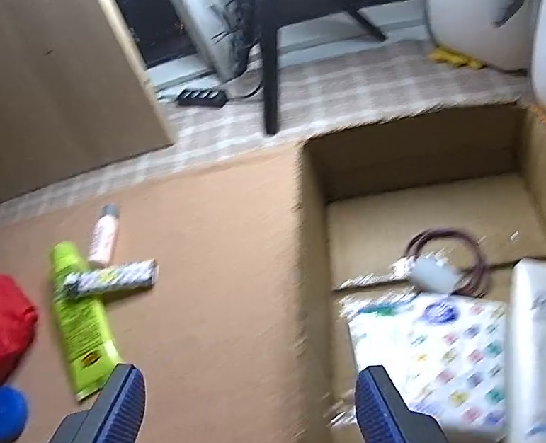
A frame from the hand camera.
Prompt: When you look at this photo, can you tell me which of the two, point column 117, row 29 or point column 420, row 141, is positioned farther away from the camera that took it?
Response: point column 117, row 29

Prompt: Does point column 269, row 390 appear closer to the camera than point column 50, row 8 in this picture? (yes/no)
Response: yes

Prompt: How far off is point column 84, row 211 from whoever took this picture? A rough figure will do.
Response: 440 millimeters

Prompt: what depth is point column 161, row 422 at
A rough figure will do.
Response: 266 millimeters

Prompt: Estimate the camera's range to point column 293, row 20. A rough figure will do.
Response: 511 millimeters

